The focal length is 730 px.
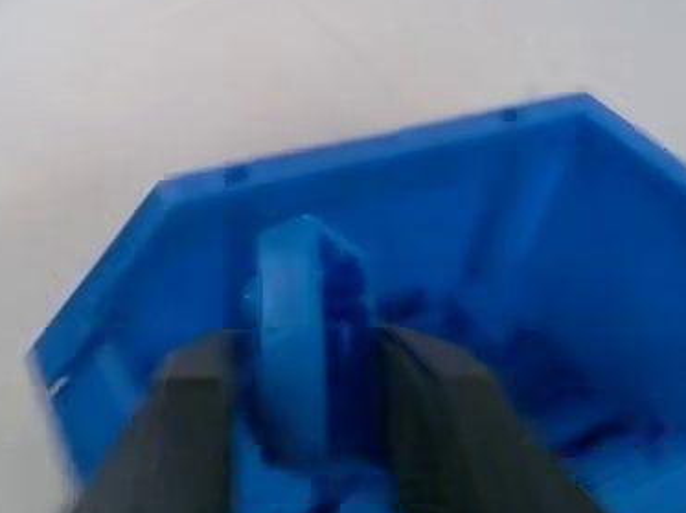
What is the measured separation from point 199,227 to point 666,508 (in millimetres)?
115

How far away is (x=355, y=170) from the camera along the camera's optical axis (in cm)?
19.5

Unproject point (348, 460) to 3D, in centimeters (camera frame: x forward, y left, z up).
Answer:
(9.2, -0.1, -2.6)

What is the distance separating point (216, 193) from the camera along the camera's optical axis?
17.4 cm

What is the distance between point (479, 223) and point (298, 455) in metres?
0.159

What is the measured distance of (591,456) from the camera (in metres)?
0.223

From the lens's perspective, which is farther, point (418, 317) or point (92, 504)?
point (418, 317)

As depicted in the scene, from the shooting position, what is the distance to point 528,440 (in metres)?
0.070

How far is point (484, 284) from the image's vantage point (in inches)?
10.00

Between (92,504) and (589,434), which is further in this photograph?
(589,434)

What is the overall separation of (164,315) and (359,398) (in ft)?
0.335

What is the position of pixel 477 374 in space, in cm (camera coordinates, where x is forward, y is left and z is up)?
(7.9, -1.4, -1.3)

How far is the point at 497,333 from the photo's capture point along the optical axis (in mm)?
253

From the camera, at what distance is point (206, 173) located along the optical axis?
179 millimetres

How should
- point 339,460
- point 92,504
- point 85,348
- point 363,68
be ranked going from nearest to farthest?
1. point 92,504
2. point 339,460
3. point 85,348
4. point 363,68

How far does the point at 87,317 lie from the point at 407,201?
0.096 meters

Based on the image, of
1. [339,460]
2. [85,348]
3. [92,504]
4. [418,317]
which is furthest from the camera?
[418,317]

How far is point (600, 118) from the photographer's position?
22.7 cm

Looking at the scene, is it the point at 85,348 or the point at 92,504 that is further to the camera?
the point at 85,348

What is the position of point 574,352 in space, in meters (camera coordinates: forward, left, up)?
(0.245, -0.076, -0.032)

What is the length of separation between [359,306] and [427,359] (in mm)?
18

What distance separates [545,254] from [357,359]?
17.0 cm

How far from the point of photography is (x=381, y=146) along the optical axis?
20.1cm
